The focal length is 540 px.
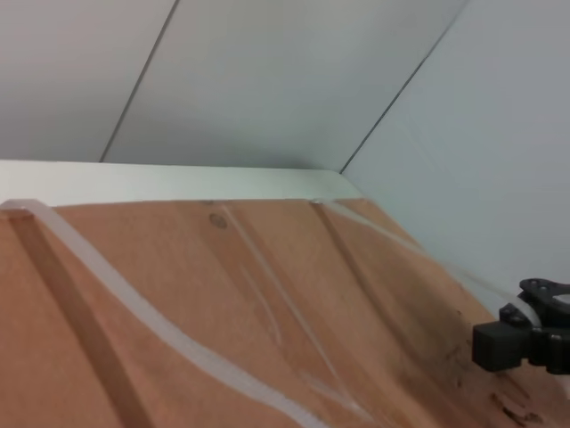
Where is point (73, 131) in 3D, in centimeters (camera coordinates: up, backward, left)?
(8.9, -57.3, 21.5)

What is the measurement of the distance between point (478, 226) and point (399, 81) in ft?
0.808

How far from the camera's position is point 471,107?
76.1 cm

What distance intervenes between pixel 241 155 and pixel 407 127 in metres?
0.261

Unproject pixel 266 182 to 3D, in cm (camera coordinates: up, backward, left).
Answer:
(4.6, -73.8, 1.7)

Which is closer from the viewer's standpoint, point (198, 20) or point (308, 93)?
point (198, 20)

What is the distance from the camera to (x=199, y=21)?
56.7cm

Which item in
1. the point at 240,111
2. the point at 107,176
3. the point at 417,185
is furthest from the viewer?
the point at 417,185

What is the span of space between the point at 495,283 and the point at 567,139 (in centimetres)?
21.3

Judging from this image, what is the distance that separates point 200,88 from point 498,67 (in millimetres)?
401

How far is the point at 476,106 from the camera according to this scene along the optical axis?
75.6cm

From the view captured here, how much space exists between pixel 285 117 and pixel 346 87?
100 millimetres

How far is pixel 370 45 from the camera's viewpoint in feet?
2.407

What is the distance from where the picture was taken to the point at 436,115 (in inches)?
31.23

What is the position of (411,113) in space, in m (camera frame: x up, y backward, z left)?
(0.154, -0.818, -0.198)

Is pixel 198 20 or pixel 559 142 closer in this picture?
pixel 198 20

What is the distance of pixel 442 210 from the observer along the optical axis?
2.632 ft

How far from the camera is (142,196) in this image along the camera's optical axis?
56.2 cm

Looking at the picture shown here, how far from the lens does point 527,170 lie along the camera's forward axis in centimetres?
72.4

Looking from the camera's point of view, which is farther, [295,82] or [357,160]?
[357,160]

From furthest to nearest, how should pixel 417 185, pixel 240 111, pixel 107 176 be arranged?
pixel 417 185 > pixel 240 111 > pixel 107 176

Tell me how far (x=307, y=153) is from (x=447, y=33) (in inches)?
10.21

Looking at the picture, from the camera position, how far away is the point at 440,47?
78.0 centimetres
